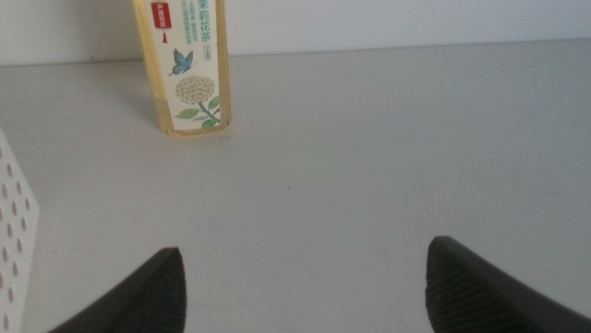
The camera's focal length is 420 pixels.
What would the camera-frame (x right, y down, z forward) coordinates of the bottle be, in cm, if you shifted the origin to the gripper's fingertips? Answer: (-7.8, -12.3, 15.3)
